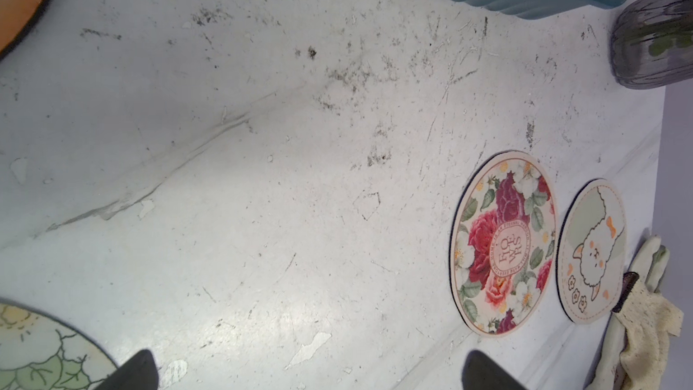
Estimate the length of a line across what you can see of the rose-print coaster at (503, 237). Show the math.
True span ≈ 17.7 cm
Edges: (491, 335), (514, 151)
Span in the image = √((514 - 491)² + (335 - 151)²) = 185 px
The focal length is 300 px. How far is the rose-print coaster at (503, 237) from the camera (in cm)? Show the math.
Distance = focal length · true span / span in the image = 300 · 17.7 / 185 = 28.7 cm
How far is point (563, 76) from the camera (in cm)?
33.8
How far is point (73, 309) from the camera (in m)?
0.156
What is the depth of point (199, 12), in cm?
17.2
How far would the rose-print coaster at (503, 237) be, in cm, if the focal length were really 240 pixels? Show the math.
Distance = focal length · true span / span in the image = 240 · 17.7 / 185 = 23.0 cm
